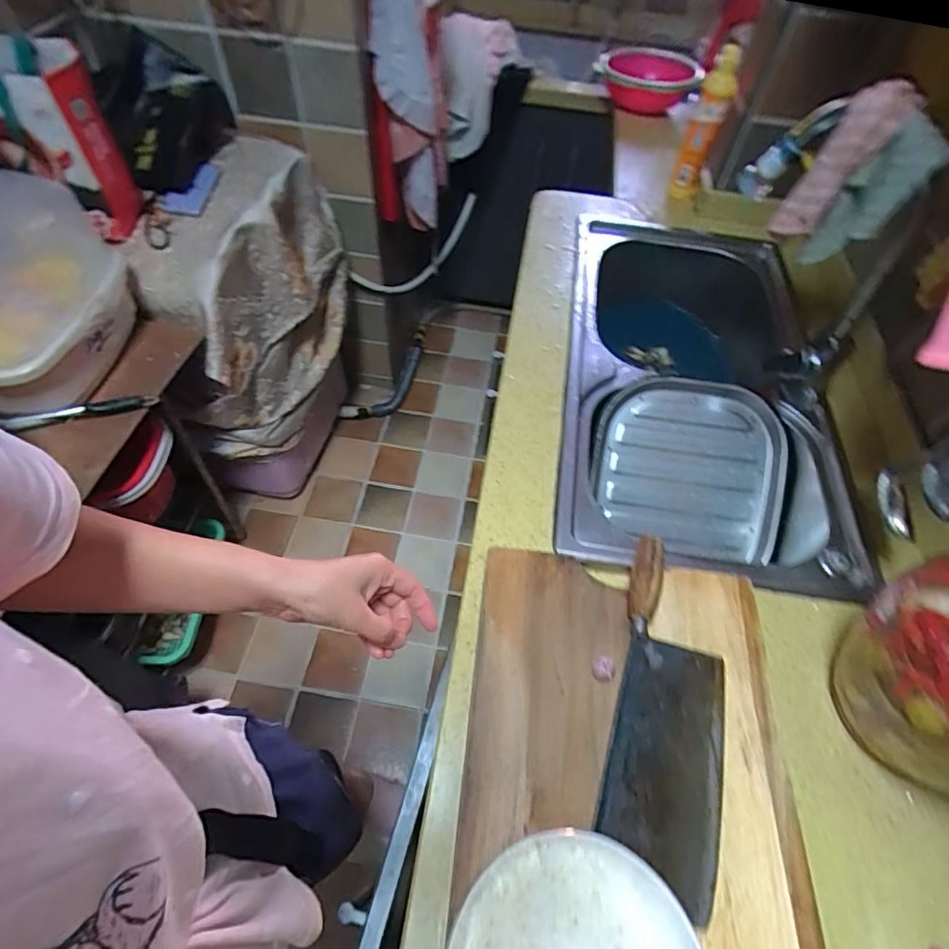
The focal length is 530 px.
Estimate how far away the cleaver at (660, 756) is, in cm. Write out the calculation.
Edge pixels: (643, 539), (705, 925)
Physical span ≈ 37.1 cm
Apparent span = √((705 − 643)² + (925 − 539)²) = 391 px
Depth = focal length × physical span ÷ apparent span = 530 × 37.1 ÷ 391 = 50.3 cm
